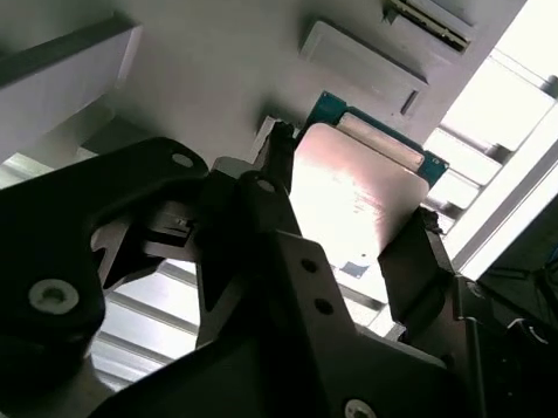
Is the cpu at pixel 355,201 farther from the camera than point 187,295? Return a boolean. false
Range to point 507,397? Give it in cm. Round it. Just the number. 8
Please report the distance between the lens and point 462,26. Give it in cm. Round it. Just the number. 18
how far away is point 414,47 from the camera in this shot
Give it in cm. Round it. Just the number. 20
